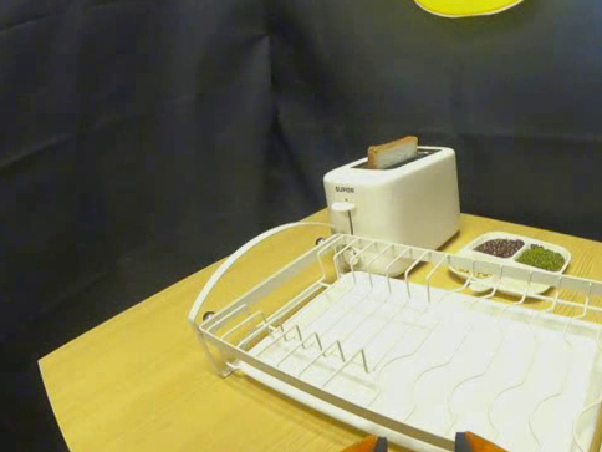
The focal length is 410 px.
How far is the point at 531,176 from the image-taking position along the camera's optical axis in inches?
25.77

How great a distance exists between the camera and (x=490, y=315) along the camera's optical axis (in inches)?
16.52

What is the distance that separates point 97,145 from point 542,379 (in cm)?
96.7

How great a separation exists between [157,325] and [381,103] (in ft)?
2.17

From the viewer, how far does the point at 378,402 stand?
1.106 ft

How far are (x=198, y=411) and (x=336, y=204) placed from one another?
13.70 inches

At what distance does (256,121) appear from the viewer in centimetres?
104.4

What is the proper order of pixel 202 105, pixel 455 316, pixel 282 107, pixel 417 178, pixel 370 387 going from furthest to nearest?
pixel 282 107, pixel 202 105, pixel 417 178, pixel 455 316, pixel 370 387

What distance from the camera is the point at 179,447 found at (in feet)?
1.08

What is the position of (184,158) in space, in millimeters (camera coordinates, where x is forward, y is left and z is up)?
(970, 293, 191)

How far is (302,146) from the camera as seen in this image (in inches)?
41.93

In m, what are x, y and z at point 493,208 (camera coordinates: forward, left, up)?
(0.738, -0.372, 0.047)

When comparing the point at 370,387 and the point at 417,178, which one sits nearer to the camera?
the point at 370,387

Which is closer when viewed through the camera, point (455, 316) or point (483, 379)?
point (483, 379)

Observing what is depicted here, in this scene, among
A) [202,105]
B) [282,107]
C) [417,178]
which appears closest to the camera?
[417,178]

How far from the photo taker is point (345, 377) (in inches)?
15.04

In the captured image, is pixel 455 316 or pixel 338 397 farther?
pixel 455 316

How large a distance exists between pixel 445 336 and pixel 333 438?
7.15 inches

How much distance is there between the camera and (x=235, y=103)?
3.270ft

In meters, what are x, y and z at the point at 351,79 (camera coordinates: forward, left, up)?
(0.880, -0.092, 0.387)

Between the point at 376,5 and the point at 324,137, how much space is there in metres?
0.39

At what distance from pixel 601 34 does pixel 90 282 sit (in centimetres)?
119.1

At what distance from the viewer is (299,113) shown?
1035mm
